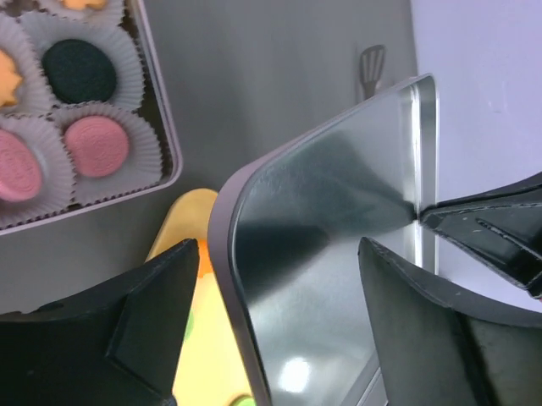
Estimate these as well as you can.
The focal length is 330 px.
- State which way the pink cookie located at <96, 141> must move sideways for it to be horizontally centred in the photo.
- right
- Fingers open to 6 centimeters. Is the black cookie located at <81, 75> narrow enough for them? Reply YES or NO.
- YES
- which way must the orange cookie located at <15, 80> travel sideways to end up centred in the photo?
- right
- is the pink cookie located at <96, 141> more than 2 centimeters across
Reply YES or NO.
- YES
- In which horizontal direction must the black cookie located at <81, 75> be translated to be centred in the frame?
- right
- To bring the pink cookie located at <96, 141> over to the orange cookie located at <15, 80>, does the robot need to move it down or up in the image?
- up
